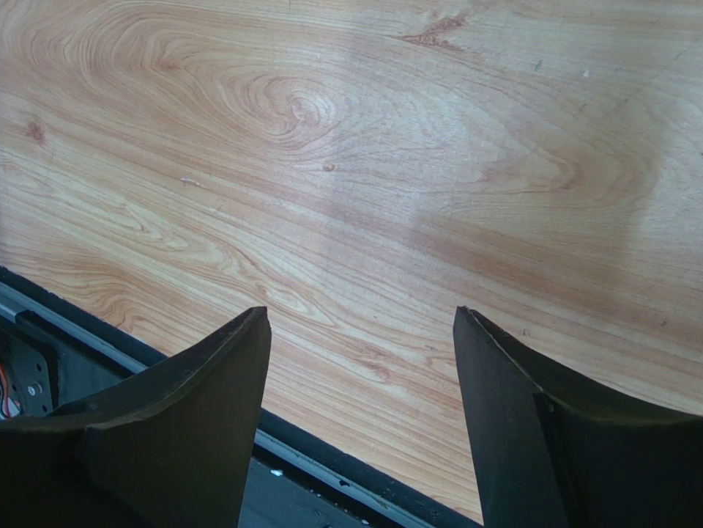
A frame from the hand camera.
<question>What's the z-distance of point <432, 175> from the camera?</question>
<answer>183 millimetres</answer>
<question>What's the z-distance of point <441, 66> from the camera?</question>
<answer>169 millimetres</answer>
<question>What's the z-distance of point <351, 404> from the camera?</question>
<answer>238 millimetres</answer>
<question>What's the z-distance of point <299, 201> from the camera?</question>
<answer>216 millimetres</answer>
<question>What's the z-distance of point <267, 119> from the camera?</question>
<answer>211 millimetres</answer>
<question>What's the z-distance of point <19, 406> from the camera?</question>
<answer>402 millimetres</answer>
